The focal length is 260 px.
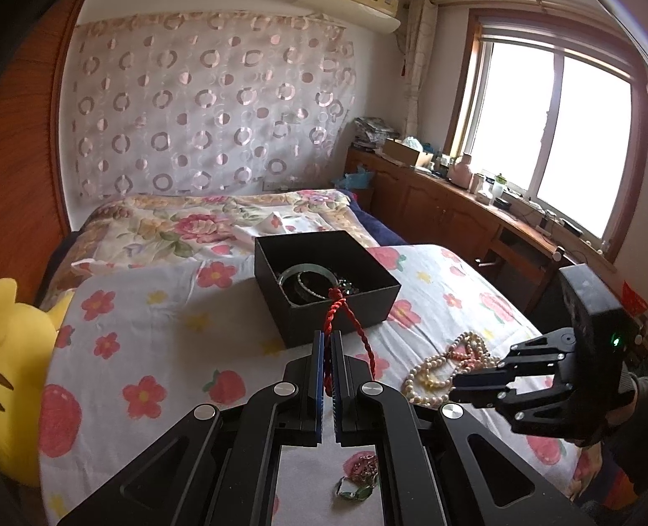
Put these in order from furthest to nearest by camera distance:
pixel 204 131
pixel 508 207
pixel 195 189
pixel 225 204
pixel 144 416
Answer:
pixel 195 189
pixel 204 131
pixel 508 207
pixel 225 204
pixel 144 416

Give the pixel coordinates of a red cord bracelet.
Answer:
[334, 311]

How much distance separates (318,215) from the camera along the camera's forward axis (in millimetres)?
1227

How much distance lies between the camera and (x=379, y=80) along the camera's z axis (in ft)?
6.185

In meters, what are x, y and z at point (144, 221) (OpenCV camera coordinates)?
(-0.747, -0.182, 0.875)

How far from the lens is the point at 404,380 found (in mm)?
229

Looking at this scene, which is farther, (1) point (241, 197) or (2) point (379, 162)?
(2) point (379, 162)

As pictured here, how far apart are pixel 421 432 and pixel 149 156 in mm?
2084

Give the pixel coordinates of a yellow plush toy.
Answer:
(15, 349)

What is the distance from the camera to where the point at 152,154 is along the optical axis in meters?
1.447

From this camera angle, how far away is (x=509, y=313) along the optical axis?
0.355 meters

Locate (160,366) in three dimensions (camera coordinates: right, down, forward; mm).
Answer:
(-154, 94, 190)

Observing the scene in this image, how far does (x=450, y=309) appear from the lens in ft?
1.111

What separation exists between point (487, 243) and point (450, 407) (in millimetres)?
1445

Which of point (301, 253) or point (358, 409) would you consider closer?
point (358, 409)

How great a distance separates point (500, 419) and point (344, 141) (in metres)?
2.309

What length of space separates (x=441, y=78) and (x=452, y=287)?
83.82 inches

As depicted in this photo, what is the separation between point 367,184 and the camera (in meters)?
1.937

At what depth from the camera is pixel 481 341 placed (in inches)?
11.17
